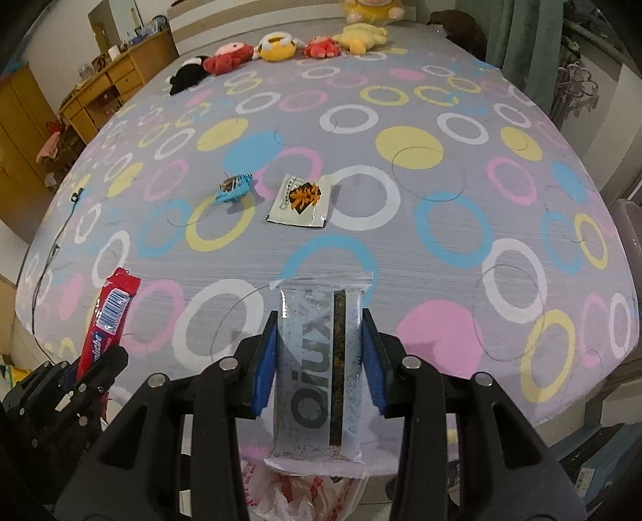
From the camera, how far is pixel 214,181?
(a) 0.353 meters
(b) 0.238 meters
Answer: a
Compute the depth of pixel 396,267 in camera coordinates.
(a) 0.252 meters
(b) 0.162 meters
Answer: a
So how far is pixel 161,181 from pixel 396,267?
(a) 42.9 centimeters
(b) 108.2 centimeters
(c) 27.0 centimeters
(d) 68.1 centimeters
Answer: a
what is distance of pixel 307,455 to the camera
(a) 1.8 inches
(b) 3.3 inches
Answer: b
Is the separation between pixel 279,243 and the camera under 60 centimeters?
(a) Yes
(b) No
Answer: a
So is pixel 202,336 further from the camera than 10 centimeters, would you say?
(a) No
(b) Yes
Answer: b
